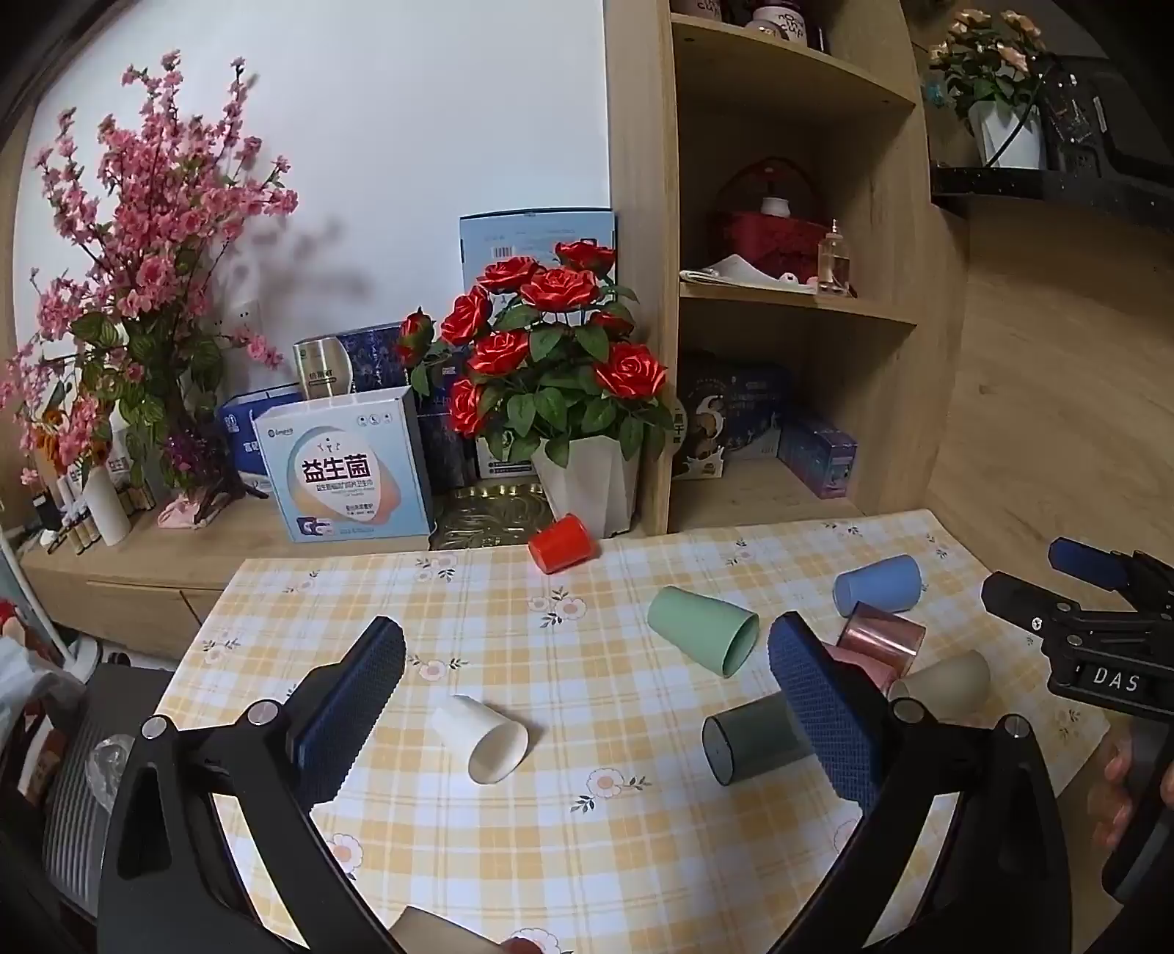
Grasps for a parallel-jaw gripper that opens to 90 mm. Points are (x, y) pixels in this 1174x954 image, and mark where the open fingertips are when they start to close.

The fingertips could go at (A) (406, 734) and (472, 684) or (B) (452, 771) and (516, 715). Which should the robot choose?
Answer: B

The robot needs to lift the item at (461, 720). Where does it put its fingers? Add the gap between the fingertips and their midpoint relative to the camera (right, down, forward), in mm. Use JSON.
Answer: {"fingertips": [[431, 760], [514, 707]], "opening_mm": 89, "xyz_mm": [-93, 207, 332]}

